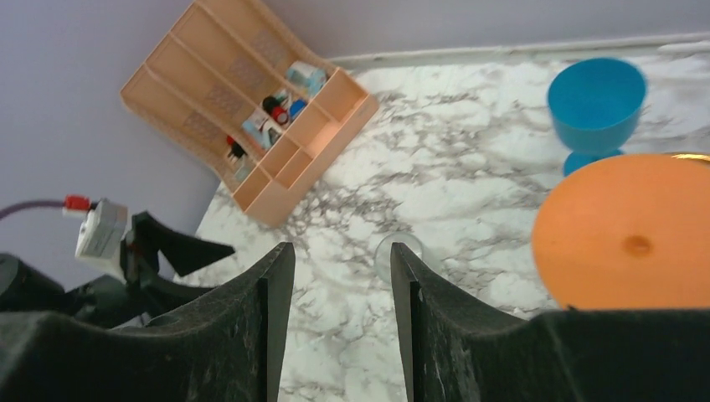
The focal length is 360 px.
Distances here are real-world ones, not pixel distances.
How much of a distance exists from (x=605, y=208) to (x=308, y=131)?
632 millimetres

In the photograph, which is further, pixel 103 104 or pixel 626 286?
pixel 103 104

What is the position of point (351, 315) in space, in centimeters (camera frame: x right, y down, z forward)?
(-1.0, 17.8, 57.7)

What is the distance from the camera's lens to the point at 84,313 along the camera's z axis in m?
0.36

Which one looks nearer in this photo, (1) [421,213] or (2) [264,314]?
(2) [264,314]

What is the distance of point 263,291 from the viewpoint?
9.9cm

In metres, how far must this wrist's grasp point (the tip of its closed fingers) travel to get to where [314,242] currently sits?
0.53

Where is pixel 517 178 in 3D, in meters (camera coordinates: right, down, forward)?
(0.232, -0.036, 0.527)

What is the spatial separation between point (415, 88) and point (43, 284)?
2.029 ft

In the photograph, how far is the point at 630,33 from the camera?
52.4 cm

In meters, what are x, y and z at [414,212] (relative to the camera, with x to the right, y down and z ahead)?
(0.094, 0.015, 0.592)

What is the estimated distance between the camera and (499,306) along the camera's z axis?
473 millimetres

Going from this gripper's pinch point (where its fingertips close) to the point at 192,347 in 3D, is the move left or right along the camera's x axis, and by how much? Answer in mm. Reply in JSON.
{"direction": "left", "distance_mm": 21}

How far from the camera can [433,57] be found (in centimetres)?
70.5

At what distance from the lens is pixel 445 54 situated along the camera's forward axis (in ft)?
2.27

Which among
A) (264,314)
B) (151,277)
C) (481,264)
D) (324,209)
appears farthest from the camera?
(324,209)

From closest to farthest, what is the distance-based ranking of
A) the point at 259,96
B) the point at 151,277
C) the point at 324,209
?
the point at 151,277, the point at 324,209, the point at 259,96

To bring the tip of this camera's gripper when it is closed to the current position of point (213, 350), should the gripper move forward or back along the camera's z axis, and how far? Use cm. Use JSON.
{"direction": "back", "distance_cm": 8.4}

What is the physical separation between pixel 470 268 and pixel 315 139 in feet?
1.33

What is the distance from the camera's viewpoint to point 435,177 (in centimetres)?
59.8

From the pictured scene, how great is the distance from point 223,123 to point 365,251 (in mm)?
489

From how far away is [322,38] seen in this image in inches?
32.35

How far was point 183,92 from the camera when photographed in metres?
0.78

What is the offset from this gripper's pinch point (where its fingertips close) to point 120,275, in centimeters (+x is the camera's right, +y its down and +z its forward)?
(-22.2, 5.0, 19.6)

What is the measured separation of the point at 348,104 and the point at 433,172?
10.03 inches

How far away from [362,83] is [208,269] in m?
0.53

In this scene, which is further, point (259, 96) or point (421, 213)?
point (259, 96)
